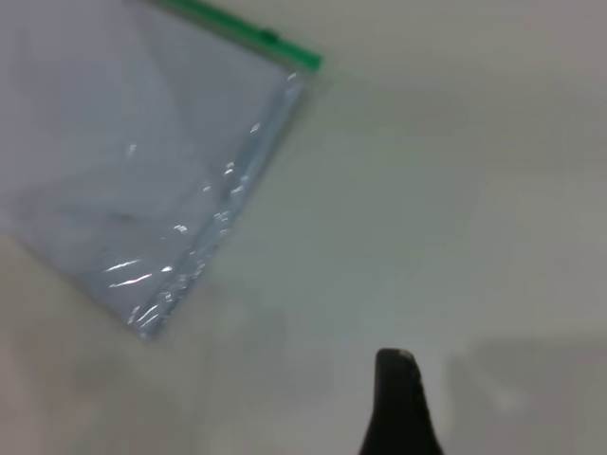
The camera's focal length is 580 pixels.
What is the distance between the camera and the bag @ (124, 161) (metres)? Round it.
Roughly 0.44 metres
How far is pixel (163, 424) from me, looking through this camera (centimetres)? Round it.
Roughly 39 centimetres
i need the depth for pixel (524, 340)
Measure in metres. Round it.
Roughly 0.35 metres
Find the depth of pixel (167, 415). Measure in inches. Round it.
Roughly 15 inches
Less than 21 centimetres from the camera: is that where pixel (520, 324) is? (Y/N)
N
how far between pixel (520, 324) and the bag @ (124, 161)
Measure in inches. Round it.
Roughly 12 inches
